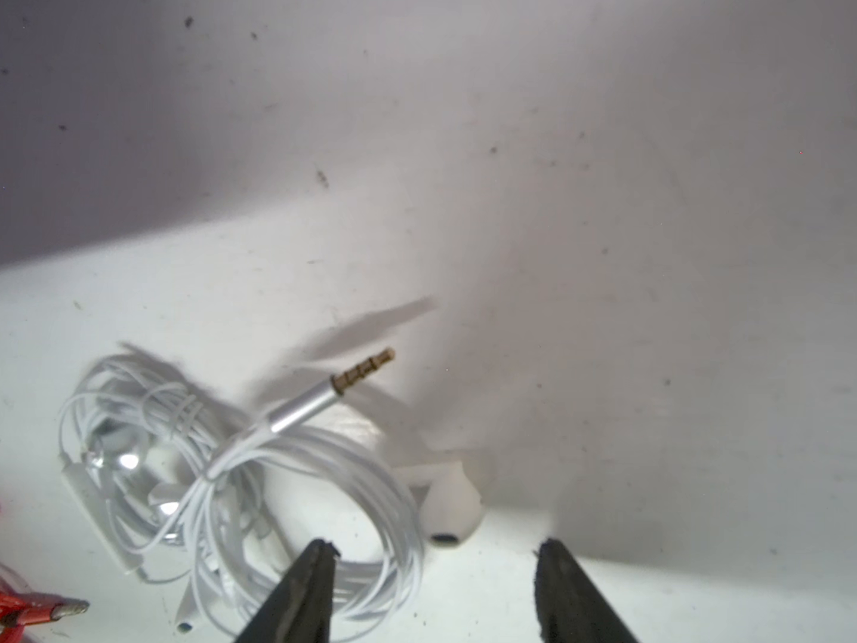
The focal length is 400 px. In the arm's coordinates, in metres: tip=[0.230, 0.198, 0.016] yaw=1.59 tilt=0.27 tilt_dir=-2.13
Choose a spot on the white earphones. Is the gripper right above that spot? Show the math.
White earphones: pixel (246, 492)
Spot straight below the gripper: (435, 536)
Offset right in the image ≈ -0.056 m
Offset up in the image ≈ 0.000 m
Image right, in the arm's axes = (cos(yaw), sin(yaw)) = (cos(1.59), sin(1.59)) = (-0.019, 1.000)
Image up, in the arm's axes = (-sin(yaw), cos(yaw)) = (-1.000, -0.019)
Move = offset right · image right + offset up · image up = -0.056 · (-0.019, 1.000) + 0.000 · (-1.000, -0.019) = (0.001, -0.056) m
New position = tip + move = (0.230, 0.198) + (0.001, -0.056) = (0.231, 0.142) m
Distance to move = √(0.001² + (-0.056)²) = 0.056 m
Lined up (within 0.02 m)? 0.056 ≥ 0.02, so no
